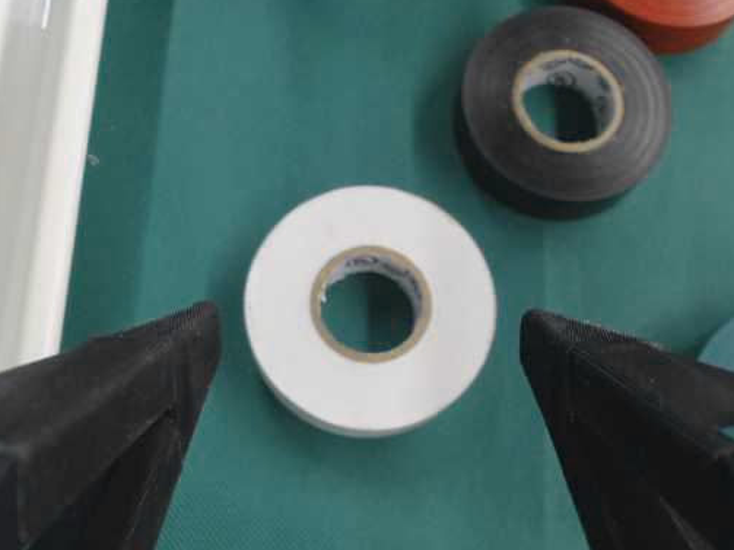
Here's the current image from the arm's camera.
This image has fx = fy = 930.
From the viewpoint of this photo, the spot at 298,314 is 27.3cm away.
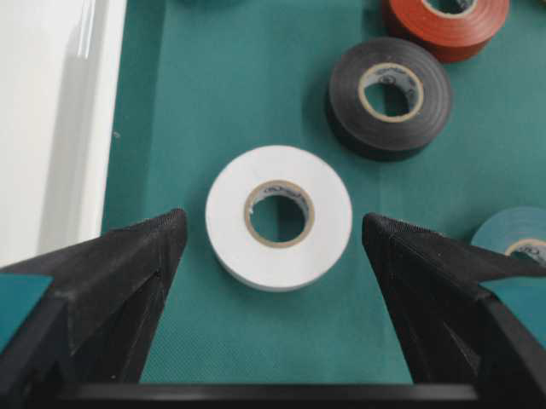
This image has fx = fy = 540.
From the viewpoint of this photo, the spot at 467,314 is 10.1cm away.
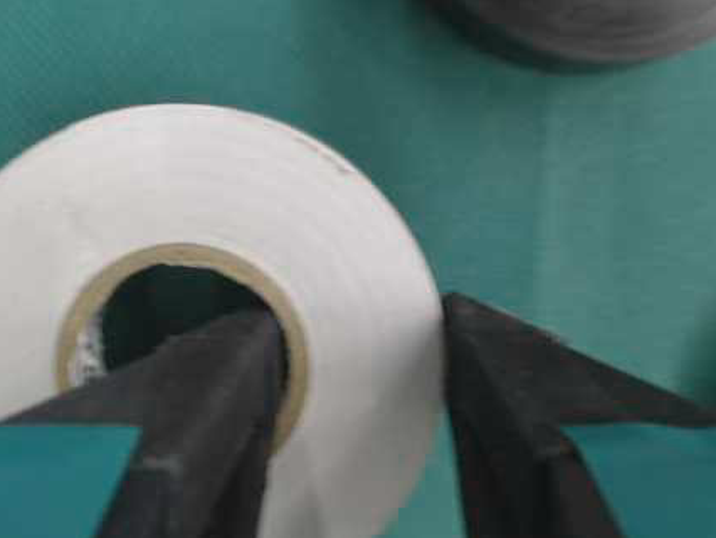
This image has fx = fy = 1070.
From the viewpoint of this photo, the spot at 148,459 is 9.2cm away.
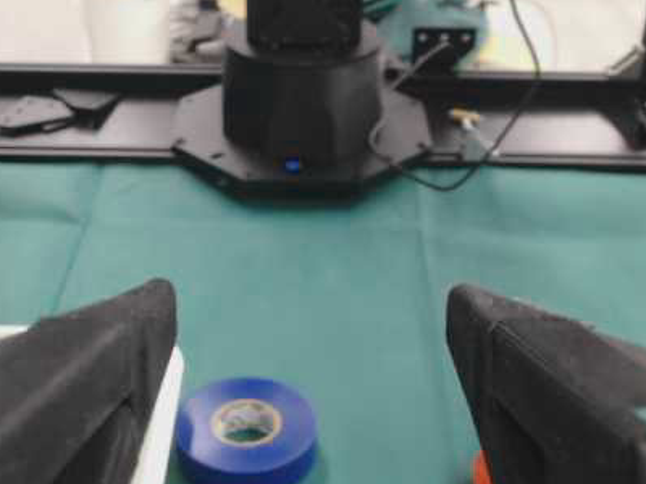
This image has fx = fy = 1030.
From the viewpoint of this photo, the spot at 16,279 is 66.2cm away.
